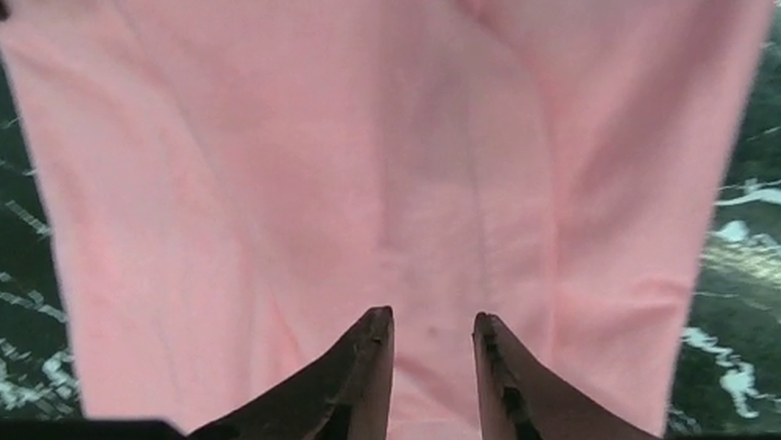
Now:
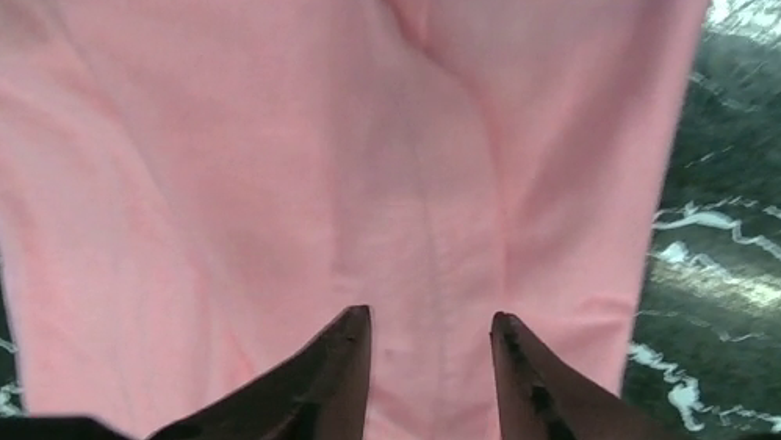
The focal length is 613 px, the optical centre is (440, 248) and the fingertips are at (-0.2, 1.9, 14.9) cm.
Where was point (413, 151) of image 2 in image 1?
[464, 124]
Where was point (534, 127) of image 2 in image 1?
[592, 100]
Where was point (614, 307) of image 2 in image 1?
[669, 289]
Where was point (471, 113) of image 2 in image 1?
[526, 85]
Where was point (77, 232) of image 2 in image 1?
[124, 203]
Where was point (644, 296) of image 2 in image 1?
[701, 278]
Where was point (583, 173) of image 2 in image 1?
[642, 147]
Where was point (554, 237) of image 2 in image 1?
[609, 215]
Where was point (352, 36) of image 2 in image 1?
[404, 3]
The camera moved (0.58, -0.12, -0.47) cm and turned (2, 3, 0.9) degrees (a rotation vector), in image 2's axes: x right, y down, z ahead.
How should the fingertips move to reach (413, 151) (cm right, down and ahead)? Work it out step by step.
In image 1: (464, 124)
Lens distortion: small
Without the rotation = (464, 124) rotated by (-2, -3, -0.9) degrees = (430, 146)
Disparity in x = 430 - 413 = 17 px
Pixels from centre = 430 - 440 = -10 px
Depth = (focal length × move right - pixels from centre × move ahead) / disparity = (613 × 0.58 - (-10) × (-0.47)) / 17 = (355.54 - 4.7) / 17 = 350.84 / 17 = 20.6 cm
Right of the camera = (x - centre x) × depth / focal length = (413 - 440) × 20.6 / 613 = -0.9 cm
Down from the camera = (y - centre y) × depth / focal length = (151 - 248) × 20.6 / 613 = -3.3 cm
From the fingertips = (right, down, depth) - fingertips = (-0.9, -3.3, 20.6) - (-0.2, 1.9, 14.9) = (-0.7, -5.2, 5.7) cm
Between the fingers? no
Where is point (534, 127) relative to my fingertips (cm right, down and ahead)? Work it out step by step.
In image 1: (592, 100)
Lens distortion: small
Without the rotation = (592, 100) rotated by (-2, -3, -0.9) degrees = (555, 122)
Disparity in x = 555 - 534 = 21 px
Pixels from centre = 555 - 440 = 115 px
Depth = (focal length × move right - pixels from centre × move ahead) / disparity = (613 × 0.58 - 115 × (-0.47)) / 21 = (355.54 - (-54.05)) / 21 = 409.59 / 21 = 19.5 cm
Right of the camera = (x - centre x) × depth / focal length = (534 - 440) × 19.5 / 613 = 3.0 cm
Down from the camera = (y - centre y) × depth / focal length = (127 - 248) × 19.5 / 613 = -3.8 cm
From the fingertips = (right, down, depth) - fingertips = (3.0, -3.8, 19.5) - (-0.2, 1.9, 14.9) = (3.2, -5.7, 4.6) cm
Between the fingers? no
